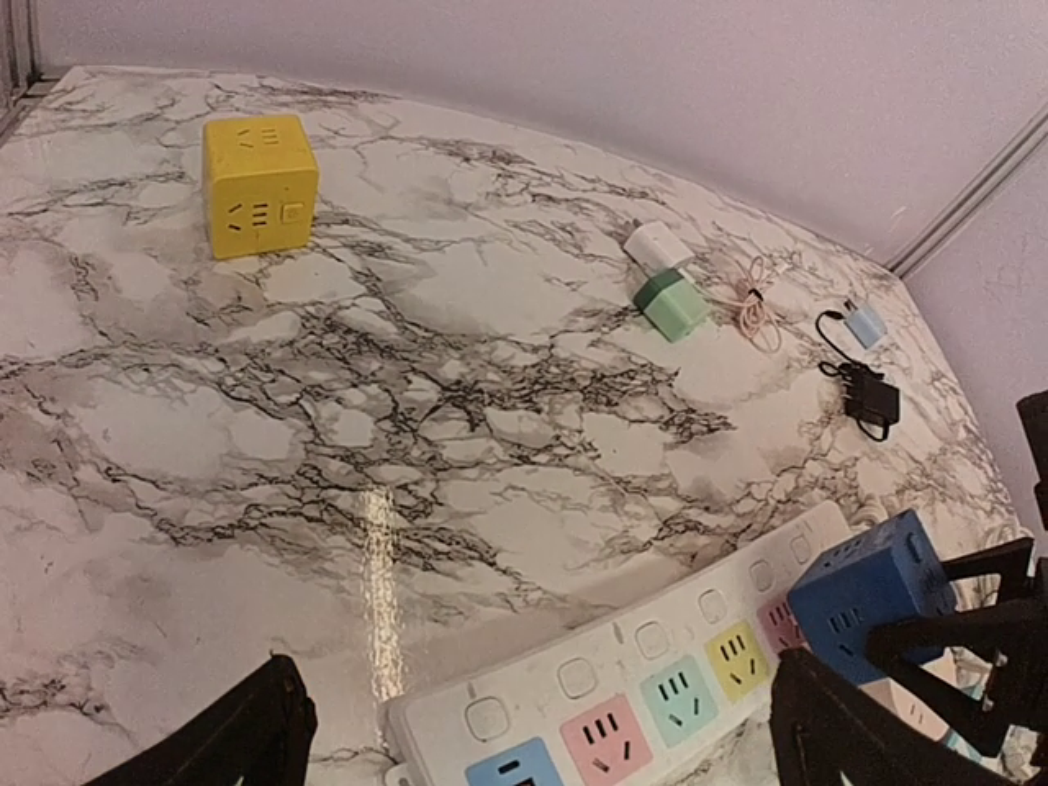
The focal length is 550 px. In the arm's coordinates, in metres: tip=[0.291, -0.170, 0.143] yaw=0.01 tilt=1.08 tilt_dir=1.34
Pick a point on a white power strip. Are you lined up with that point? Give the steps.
White power strip: at (616, 703)
Where the gripper would land if lowered straight down: (418, 710)
Gap right in the image ≈ 0.083 m
Gap up in the image ≈ 0.004 m
Image right, in the arm's axes = (cos(yaw), sin(yaw)) = (cos(0.01), sin(0.01)) = (1.000, 0.010)
Image up, in the arm's axes = (-sin(yaw), cos(yaw)) = (-0.010, 1.000)
Move = gap right × image right + gap up × image up = 0.083 × (1.000, 0.010) + 0.004 × (-0.010, 1.000) = (0.083, 0.005) m
Goal = tip + move = (0.291, -0.170) + (0.083, 0.005) = (0.374, -0.165) m
Length of the move = √(0.083² + 0.005²) = 0.083 m
Lined up (within 0.02 m)? 0.083 ≥ 0.02, so no
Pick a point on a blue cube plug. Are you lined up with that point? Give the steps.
Blue cube plug: at (881, 577)
Where the gripper would land if lowered straight down: (418, 710)
Gap right in the image ≈ 0.172 m
Gap up in the image ≈ 0.039 m
Image right, in the arm's axes = (cos(yaw), sin(yaw)) = (cos(0.01), sin(0.01)) = (1.000, 0.010)
Image up, in the arm's axes = (-sin(yaw), cos(yaw)) = (-0.010, 1.000)
Move = gap right × image right + gap up × image up = 0.172 × (1.000, 0.010) + 0.039 × (-0.010, 1.000) = (0.172, 0.041) m
Goal = tip + move = (0.291, -0.170) + (0.172, 0.041) = (0.463, -0.129) m
Length of the move = √(0.172² + 0.041²) = 0.177 m
Lined up (within 0.02 m)? 0.177 ≥ 0.02, so no
